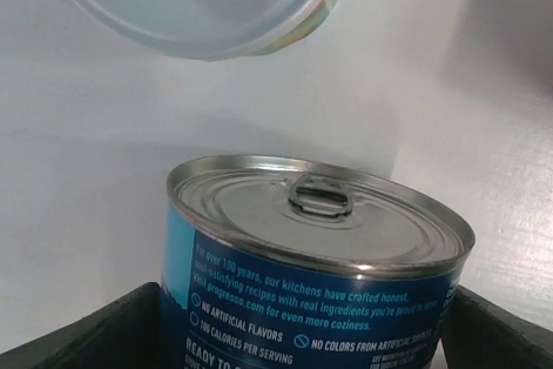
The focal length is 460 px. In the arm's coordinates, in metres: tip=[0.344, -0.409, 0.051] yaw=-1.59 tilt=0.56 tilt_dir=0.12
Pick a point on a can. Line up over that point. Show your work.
Can: at (311, 273)
Going straight down, the gripper lands at: (299, 292)
Gap right in the picture ≈ 0.008 m
Gap up in the picture ≈ 0.028 m
Picture right, in the arm's axes = (cos(yaw), sin(yaw)) = (cos(-1.59), sin(-1.59)) = (-0.019, -1.000)
Picture up, in the arm's axes = (-sin(yaw), cos(yaw)) = (1.000, -0.019)
Move = gap right · picture right + gap up · picture up = 0.008 · (-0.019, -1.000) + 0.028 · (1.000, -0.019) = (0.028, -0.009) m
Goal = tip + move = (0.344, -0.409) + (0.028, -0.009) = (0.372, -0.418) m
Length of the move = √(0.028² + (-0.009)²) = 0.029 m
Lined up already (within 0.02 m)? 0.029 ≥ 0.02, so no
